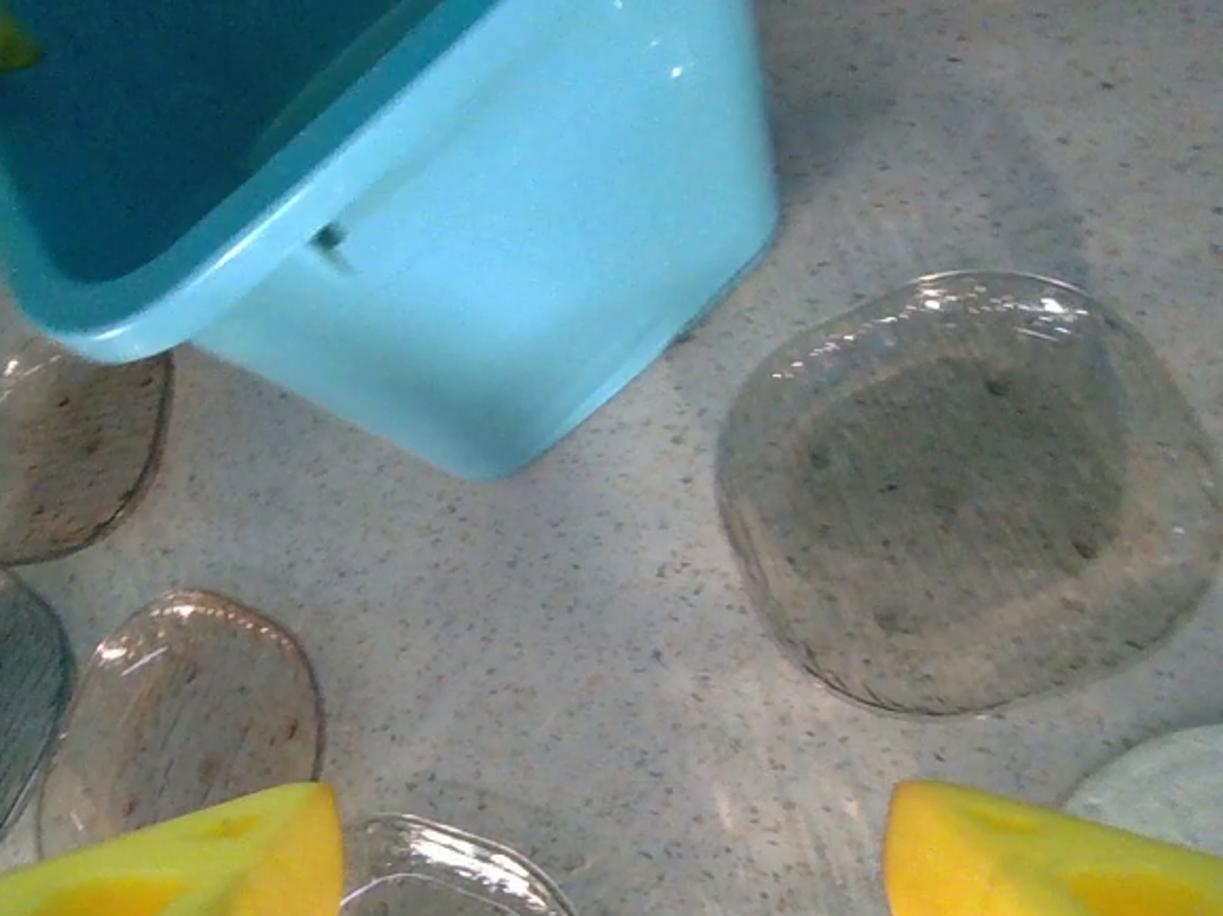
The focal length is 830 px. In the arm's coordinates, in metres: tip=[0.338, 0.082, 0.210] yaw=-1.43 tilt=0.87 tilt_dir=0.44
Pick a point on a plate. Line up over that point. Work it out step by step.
Plate: pixel (968, 493)
Going straight down, the gripper lands at: (813, 824)
Error right in the picture ≈ 0.061 m
Error up in the picture ≈ 0.105 m
Picture right, in the arm's axes = (cos(yaw), sin(yaw)) = (cos(-1.43), sin(-1.43)) = (0.140, -0.990)
Picture up, in the arm's axes = (-sin(yaw), cos(yaw)) = (0.990, 0.140)
Move = error right × picture right + error up × picture up = 0.061 × (0.140, -0.990) + 0.105 × (0.990, 0.140) = (0.112, -0.046) m
Target = tip + move = (0.338, 0.082) + (0.112, -0.046) = (0.450, 0.036) m
Length of the move = √(0.112² + (-0.046)²) = 0.121 m
Lined up before moving (within 0.02 m)? 0.121 ≥ 0.02, so no
